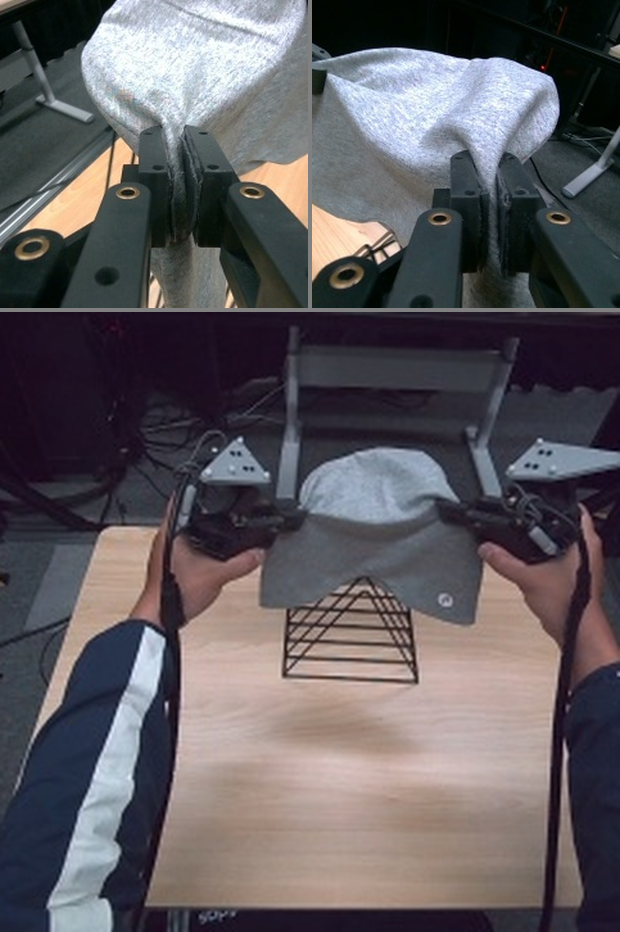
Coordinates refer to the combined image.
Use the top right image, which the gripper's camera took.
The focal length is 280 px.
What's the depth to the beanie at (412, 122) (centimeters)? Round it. Approximately 17 centimeters.
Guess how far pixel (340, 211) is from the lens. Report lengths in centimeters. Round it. Pixel (340, 211) sits about 20 centimeters away.
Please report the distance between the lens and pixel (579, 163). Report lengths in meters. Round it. The camera is 1.70 meters from pixel (579, 163).
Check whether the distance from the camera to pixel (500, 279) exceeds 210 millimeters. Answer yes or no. No
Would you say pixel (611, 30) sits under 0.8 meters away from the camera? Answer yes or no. No
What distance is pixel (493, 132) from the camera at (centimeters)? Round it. About 12 centimeters.
